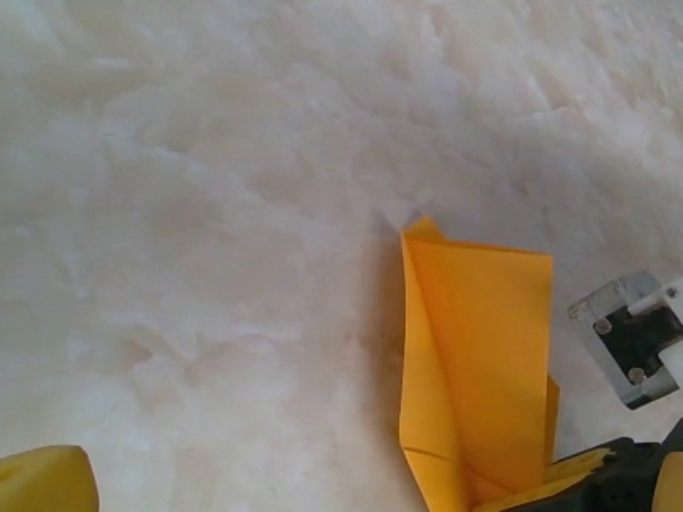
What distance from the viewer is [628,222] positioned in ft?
1.30

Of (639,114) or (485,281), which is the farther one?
(639,114)

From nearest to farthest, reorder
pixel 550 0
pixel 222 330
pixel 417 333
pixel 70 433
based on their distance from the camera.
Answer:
pixel 70 433
pixel 222 330
pixel 417 333
pixel 550 0

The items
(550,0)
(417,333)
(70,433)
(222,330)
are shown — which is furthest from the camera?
(550,0)

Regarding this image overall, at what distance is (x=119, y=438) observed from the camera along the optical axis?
20.2 cm

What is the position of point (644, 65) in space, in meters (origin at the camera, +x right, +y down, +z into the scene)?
(0.235, -0.148, 0.471)

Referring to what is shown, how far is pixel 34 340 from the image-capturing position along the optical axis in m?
0.20

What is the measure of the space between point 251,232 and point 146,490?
0.328 feet

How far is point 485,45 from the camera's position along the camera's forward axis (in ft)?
1.20

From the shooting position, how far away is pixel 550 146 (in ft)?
1.23

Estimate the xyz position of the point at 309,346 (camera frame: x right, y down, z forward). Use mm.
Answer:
(-12, 36, 248)

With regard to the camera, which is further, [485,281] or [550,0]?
[550,0]

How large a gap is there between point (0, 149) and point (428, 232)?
0.18 meters

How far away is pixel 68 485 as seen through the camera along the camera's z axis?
90mm

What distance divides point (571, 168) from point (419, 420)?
0.689 feet

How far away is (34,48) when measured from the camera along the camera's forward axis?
22.2 centimetres

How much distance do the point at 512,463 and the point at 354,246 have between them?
0.11 meters

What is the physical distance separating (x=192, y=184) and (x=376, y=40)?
0.14 meters

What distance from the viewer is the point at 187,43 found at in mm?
256

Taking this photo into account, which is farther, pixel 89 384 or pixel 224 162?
pixel 224 162

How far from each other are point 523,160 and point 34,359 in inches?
10.64

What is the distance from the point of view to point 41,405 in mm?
193

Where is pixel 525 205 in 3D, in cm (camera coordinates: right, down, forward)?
(10.3, -2.8, 34.6)
